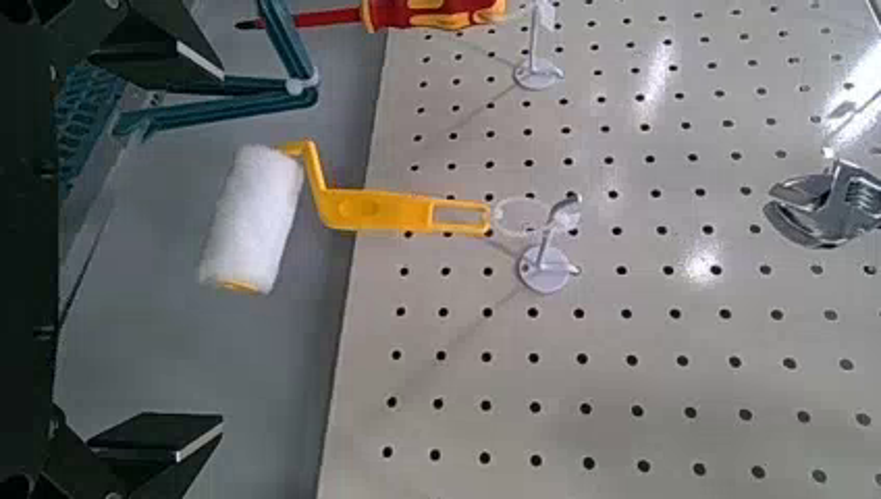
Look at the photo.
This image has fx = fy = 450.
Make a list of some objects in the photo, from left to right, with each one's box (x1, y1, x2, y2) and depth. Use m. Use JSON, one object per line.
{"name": "white pegboard", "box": [320, 0, 881, 499], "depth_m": 0.265}
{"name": "white plastic hook", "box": [492, 193, 582, 295], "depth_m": 0.295}
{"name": "white plastic hook", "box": [513, 0, 565, 89], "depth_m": 0.368}
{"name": "metal adjustable wrench", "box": [765, 158, 881, 250], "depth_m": 0.198}

